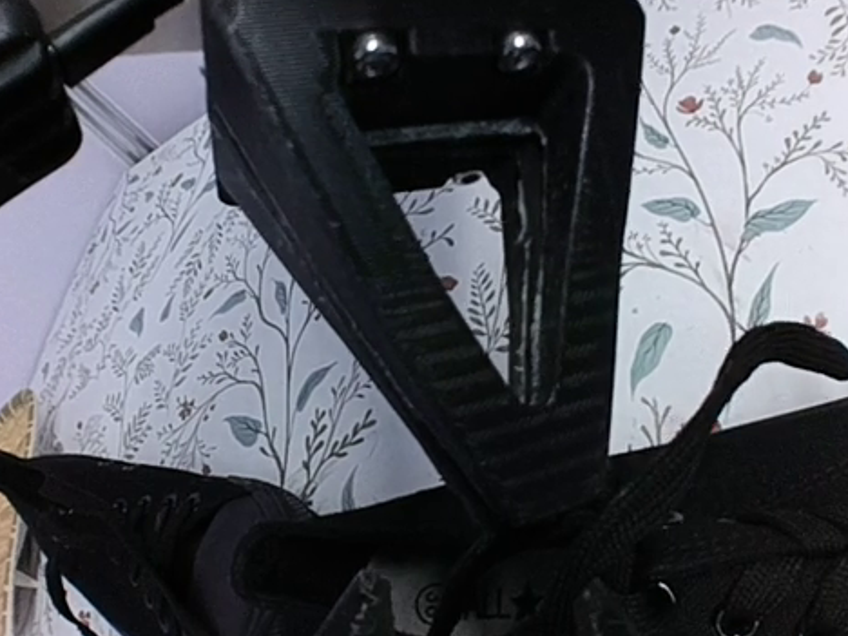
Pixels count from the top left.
(1) how far sideways is the flowered table cover at (828, 183) from the tool tip
Answer in centimetres. Digits only. Positive means right.
Solution: +12.6
(2) Vertically, in the tool's frame, how far is it from the tool tip's line to the flowered table cover at (828, 183)? Answer in centimetres. Digits only. Use signs: + is up.
Solution: +3.6
(3) Distance from the jaw tips to the flowered table cover at (828, 183) along the approach axis? Answer in centimetres. Digits only.
Solution: 12.9
